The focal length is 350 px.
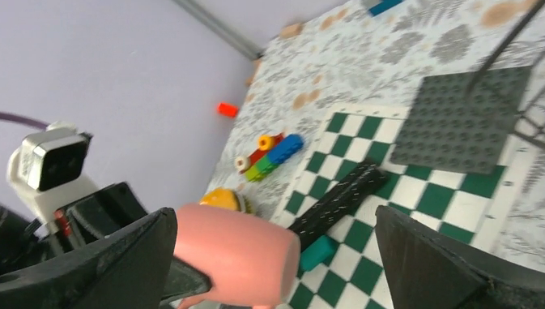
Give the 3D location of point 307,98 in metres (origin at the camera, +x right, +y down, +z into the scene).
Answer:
(0.068, -0.108, 0.687)

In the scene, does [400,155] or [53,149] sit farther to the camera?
[400,155]

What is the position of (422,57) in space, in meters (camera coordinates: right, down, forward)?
(0.215, -0.139, 0.505)

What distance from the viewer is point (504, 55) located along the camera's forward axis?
0.41 metres

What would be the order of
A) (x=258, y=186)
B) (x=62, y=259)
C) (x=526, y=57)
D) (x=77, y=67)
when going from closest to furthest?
(x=62, y=259), (x=526, y=57), (x=258, y=186), (x=77, y=67)

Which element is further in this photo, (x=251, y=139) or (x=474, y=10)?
(x=251, y=139)

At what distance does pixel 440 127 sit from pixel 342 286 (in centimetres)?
22.4

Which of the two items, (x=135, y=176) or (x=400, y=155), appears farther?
(x=135, y=176)

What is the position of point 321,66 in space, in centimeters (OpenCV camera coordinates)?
(9.7, -17.3, 70.3)

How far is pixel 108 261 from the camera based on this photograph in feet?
0.30

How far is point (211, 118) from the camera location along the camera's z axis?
3.155 ft

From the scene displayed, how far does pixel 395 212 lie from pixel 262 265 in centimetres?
16.1

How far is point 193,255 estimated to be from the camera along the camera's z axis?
27.2 cm

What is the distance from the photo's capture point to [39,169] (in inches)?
10.30

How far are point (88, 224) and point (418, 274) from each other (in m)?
0.25

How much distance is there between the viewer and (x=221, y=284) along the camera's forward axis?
269mm

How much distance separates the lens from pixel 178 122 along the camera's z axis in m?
0.91

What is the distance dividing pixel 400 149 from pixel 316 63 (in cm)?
34.2

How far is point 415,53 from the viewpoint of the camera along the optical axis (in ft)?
1.70

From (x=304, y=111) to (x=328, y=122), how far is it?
0.286 ft

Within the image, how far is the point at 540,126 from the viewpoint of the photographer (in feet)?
1.10

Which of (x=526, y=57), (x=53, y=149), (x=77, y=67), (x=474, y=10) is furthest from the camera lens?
(x=77, y=67)

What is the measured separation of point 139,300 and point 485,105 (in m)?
0.40
